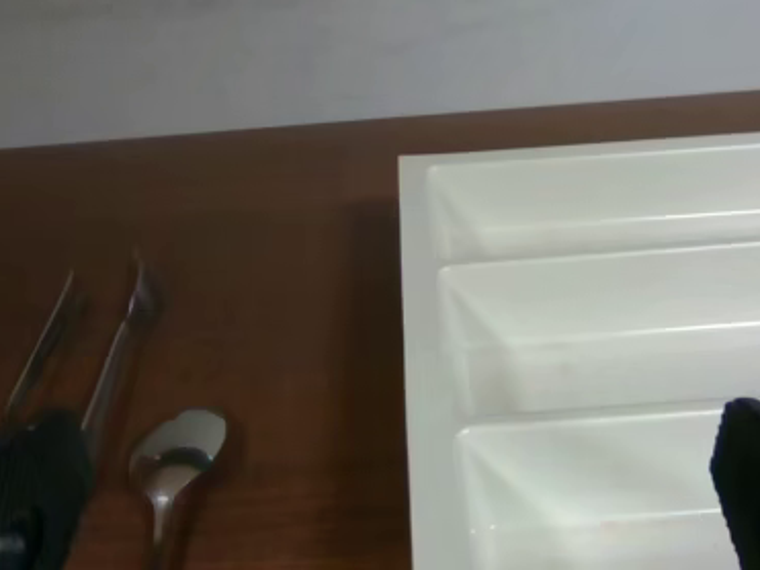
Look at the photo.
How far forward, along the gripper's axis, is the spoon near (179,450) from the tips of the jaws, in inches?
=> approximately 6.0in
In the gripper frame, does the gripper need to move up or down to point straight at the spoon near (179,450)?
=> down
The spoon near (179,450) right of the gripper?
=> no
